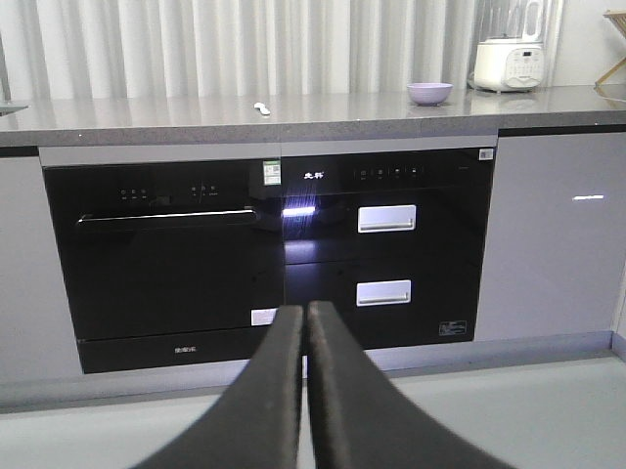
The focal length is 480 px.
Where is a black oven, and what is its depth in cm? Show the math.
Location: (183, 254)
Endpoints: (63, 270), (482, 252)
Size in pixels = √((482 − 63)² + (270 − 252)²) = 419 px
Actual size ≈ 115.5 cm
Depth = focal length × actual size ÷ size in pixels = 480 × 115.5 ÷ 419 = 132.3 cm
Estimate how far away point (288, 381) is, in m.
0.082
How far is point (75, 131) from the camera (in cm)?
115.8
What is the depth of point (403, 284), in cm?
142.3
